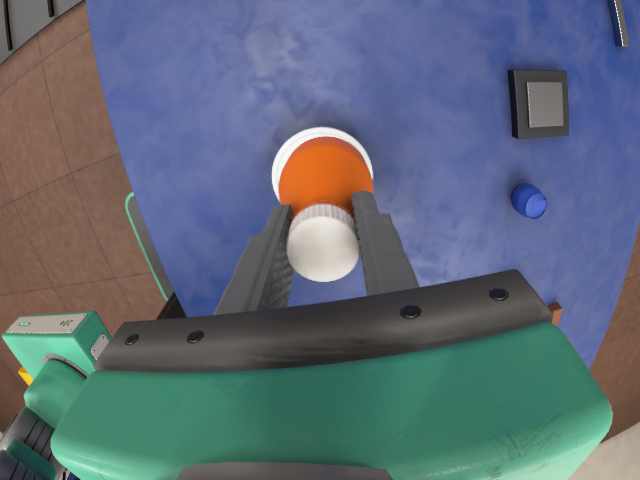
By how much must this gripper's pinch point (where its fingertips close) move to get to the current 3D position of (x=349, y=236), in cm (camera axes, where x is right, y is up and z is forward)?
(1.0, -1.1, -4.2)

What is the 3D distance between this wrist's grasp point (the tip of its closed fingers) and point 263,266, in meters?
0.071

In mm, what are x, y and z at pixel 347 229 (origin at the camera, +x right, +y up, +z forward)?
(12, 5, 142)

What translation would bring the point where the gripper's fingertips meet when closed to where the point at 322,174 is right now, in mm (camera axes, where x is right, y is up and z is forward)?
(-1, 24, -1)

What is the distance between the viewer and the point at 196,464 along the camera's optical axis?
0.041 metres

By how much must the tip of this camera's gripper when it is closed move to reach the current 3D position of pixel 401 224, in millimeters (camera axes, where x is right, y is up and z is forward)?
(106, 8, 246)

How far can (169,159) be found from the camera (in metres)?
0.397

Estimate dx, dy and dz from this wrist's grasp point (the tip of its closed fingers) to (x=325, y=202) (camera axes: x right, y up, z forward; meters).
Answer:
(0.000, 0.005, -0.028)

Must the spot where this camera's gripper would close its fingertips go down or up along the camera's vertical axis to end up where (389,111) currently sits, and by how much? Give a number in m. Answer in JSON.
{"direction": "up", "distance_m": 0.140}

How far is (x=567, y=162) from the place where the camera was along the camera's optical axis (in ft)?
1.236

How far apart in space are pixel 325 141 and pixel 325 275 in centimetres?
10.4

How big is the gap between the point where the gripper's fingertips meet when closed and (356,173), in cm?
3.6

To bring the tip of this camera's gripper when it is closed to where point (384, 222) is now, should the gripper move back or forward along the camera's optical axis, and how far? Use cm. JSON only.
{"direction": "back", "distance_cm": 5.0}

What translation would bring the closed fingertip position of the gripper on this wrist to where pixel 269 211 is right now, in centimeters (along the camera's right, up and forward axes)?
(-6.9, 2.5, 24.3)

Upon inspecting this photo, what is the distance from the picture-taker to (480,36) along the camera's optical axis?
31.5 centimetres

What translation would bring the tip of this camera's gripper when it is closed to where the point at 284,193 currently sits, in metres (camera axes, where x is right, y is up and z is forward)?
(-0.025, 0.016, 0.019)

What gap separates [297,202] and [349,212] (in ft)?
0.116

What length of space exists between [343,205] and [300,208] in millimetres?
23

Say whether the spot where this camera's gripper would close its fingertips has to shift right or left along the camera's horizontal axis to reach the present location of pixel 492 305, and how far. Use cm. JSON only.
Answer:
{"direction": "right", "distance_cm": 3.4}

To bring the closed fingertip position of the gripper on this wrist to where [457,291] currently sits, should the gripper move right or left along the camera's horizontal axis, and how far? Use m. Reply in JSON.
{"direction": "right", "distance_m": 0.028}
